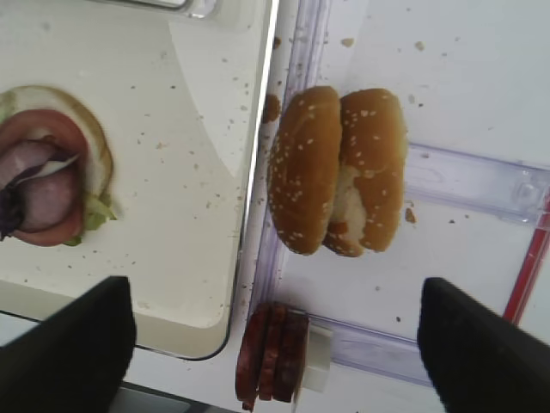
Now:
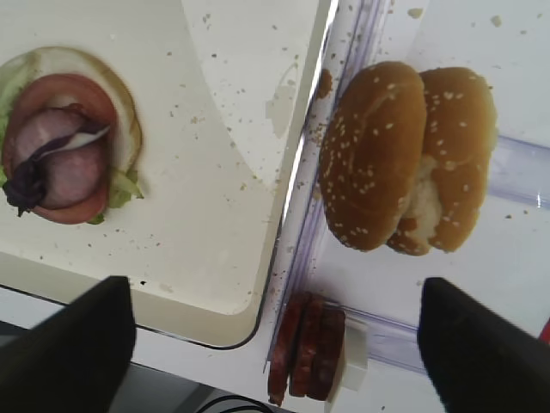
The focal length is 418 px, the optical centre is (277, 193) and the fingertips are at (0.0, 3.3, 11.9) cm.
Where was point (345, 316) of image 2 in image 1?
[308, 322]
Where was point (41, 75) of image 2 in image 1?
[17, 111]
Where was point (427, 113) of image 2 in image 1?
[343, 129]
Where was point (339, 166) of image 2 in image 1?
[276, 179]
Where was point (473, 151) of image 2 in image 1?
[388, 160]
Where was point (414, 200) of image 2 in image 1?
[344, 207]
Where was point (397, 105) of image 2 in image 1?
[316, 123]
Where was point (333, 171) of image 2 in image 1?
[273, 184]
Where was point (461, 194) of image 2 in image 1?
[381, 199]
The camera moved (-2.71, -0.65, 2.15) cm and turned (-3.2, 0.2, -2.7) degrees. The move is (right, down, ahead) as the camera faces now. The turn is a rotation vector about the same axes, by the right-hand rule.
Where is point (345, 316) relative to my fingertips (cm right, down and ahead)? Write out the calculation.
Same point in image 1: (308, 322)
Lens distortion: small
With the camera's turn undone = (308, 322) rotated by (3.2, -0.2, 2.7) degrees = (301, 298)
Parallax in x = 301 − 345 = -44 px
Pixels from centre = 301 − 277 = 24 px
Depth = (focal length × move right − pixels from centre × move ahead) ÷ parallax = (418 × (-2.71) − 24 × 2.15) ÷ (-44) = (-1132.78 − 51.6) ÷ (-44) = -1184.38 ÷ (-44) = 26.9 cm
Right of the camera = (x − centre x) × depth ÷ focal length = (345 − 277) × 26.9 ÷ 418 = 4.4 cm
Down from the camera = (y − centre y) × depth ÷ focal length = (316 − 193) × 26.9 ÷ 418 = 7.9 cm
From the fingertips = (right, down, depth) − fingertips = (4.4, 7.9, 26.9) − (0.0, 3.3, 11.9) = (4.4, 4.6, 15.0) cm
Between the fingers? no
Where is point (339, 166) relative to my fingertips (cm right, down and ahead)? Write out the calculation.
Same point in image 1: (276, 179)
Lens distortion: small
With the camera's turn undone = (276, 179) rotated by (3.2, -0.2, 2.7) degrees = (276, 156)
Parallax in x = 276 − 339 = -63 px
Pixels from centre = 276 − 277 = -1 px
Depth = (focal length × move right − pixels from centre × move ahead) ÷ parallax = (418 × (-2.71) − (-1) × 2.15) ÷ (-63) = (-1132.78 − (-2.15)) ÷ (-63) = -1130.63 ÷ (-63) = 17.9 cm
Right of the camera = (x − centre x) × depth ÷ focal length = (339 − 277) × 17.9 ÷ 418 = 2.7 cm
Down from the camera = (y − centre y) × depth ÷ focal length = (166 − 193) × 17.9 ÷ 418 = -1.2 cm
From the fingertips = (right, down, depth) − fingertips = (2.7, -1.2, 17.9) − (0.0, 3.3, 11.9) = (2.7, -4.5, 6.0) cm
Between the fingers? no
